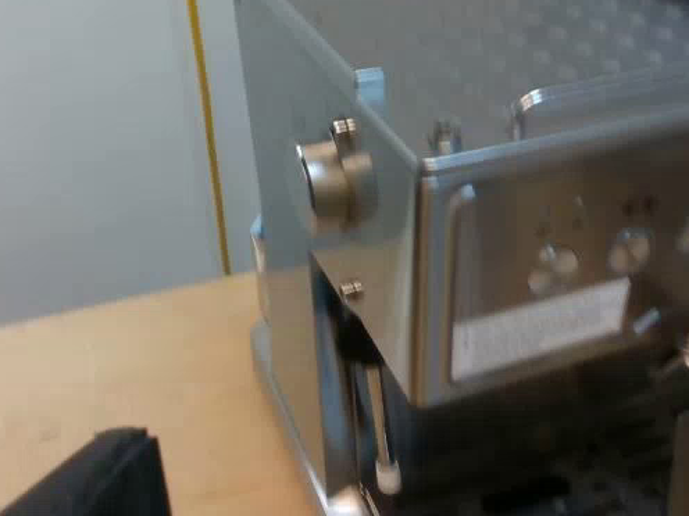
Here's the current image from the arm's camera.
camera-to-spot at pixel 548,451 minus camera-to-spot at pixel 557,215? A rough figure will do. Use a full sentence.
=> Subtracting the depth of the spot at pixel 557,215 from that of the spot at pixel 548,451 gives 233 millimeters.
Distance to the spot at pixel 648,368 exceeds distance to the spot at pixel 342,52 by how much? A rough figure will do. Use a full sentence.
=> The additional distance from the camera to the spot at pixel 648,368, beyond the spot at pixel 342,52, is 215 millimeters.
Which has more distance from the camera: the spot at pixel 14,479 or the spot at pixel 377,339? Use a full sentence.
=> Of the spot at pixel 377,339 and the spot at pixel 14,479, the more distant from the viewpoint is the spot at pixel 14,479.
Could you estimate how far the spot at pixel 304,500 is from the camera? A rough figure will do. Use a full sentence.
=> The z-distance from the camera to the spot at pixel 304,500 is 539 millimeters.
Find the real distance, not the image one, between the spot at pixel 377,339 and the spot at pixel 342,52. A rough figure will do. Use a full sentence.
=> The vector from the spot at pixel 377,339 to the spot at pixel 342,52 has a length of 105 millimeters.
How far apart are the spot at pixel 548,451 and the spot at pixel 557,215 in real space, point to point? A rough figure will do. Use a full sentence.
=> The spot at pixel 557,215 lies at a distance from the spot at pixel 548,451 of about 271 millimeters.
